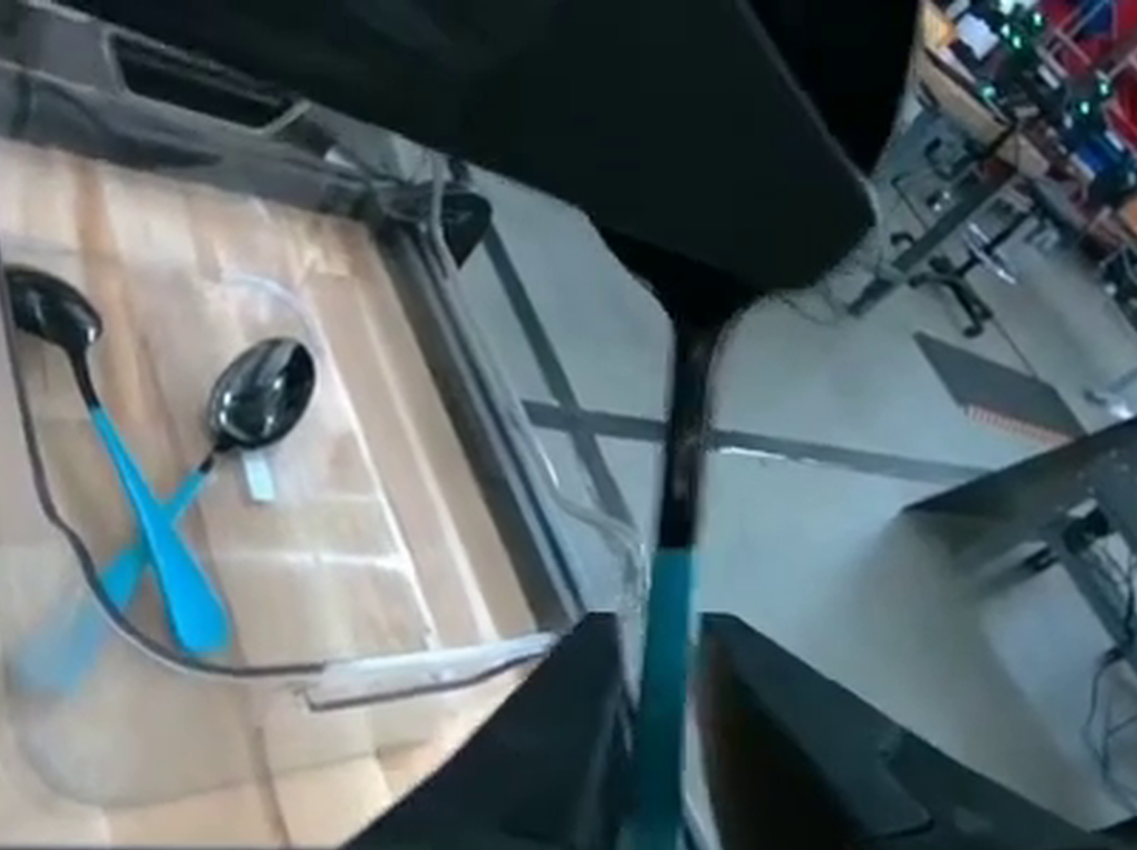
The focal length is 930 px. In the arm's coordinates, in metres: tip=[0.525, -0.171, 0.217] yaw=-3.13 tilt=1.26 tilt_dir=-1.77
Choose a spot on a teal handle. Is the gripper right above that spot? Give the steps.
Teal handle: at (659, 667)
Where the gripper would land: below the image
Error right in the image: about -0.009 m
Error up in the image: about -0.009 m, ignoring height (the point only appears above the landing spot because of the viewpoint)
Image right, in the arm's axes = (cos(yaw), sin(yaw)) = (cos(-3.13), sin(-3.13)) = (-1.000, -0.012)
Image up, in the arm's axes = (-sin(yaw), cos(yaw)) = (0.012, -1.000)
Move = error right * image right + error up * image up = -0.009 * (-1.000, -0.012) + (-0.009) * (0.012, -1.000) = (0.009, 0.009) m
Goal = tip + move = (0.525, -0.171) + (0.009, 0.009) = (0.534, -0.162) m
Length of the move = sqrt(0.009^2 + 0.009^2) = 0.013 m
Lined up (within 0.02 m)? 0.013 < 0.02, so yes
